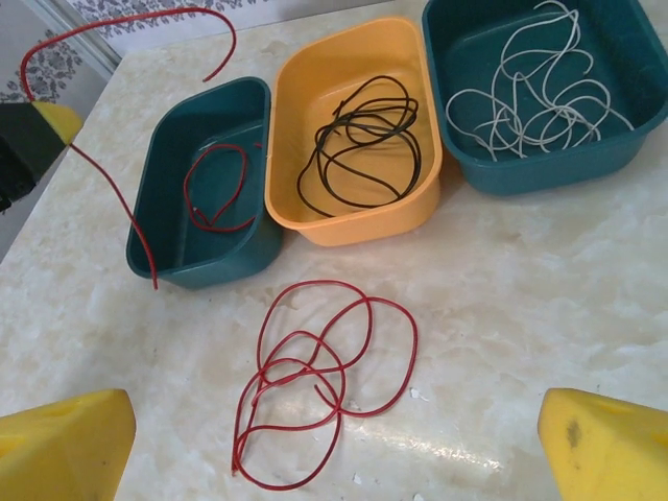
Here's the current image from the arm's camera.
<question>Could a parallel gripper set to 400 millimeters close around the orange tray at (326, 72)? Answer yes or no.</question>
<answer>yes</answer>
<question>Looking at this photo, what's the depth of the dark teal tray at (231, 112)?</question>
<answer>about 517 millimeters</answer>
